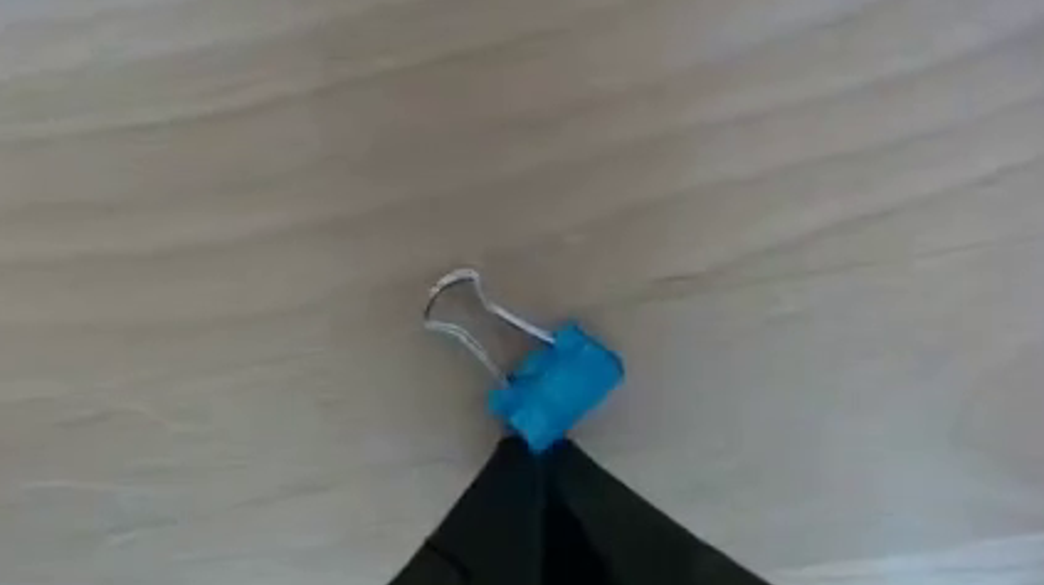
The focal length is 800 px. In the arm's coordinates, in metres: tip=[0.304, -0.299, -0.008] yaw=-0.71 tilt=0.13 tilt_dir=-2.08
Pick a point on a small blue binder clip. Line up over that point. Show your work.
Small blue binder clip: pixel (549, 388)
Spot straight below the gripper: (529, 468)
Error right in the picture ≈ 0.001 m
Error up in the picture ≈ 0.017 m
Picture right, in the arm's axes = (cos(yaw), sin(yaw)) = (cos(-0.71), sin(-0.71)) = (0.758, -0.652)
Picture up, in the arm's axes = (-sin(yaw), cos(yaw)) = (0.652, 0.758)
Move = error right × picture right + error up × picture up = 0.001 × (0.758, -0.652) + 0.017 × (0.652, 0.758) = (0.012, 0.012) m
Target = tip + move = (0.304, -0.299) + (0.012, 0.012) = (0.316, -0.287) m
Length of the move = √(0.012² + 0.012²) = 0.017 m
Lined up before the move (within 0.02 m)? 0.017 < 0.02, so yes
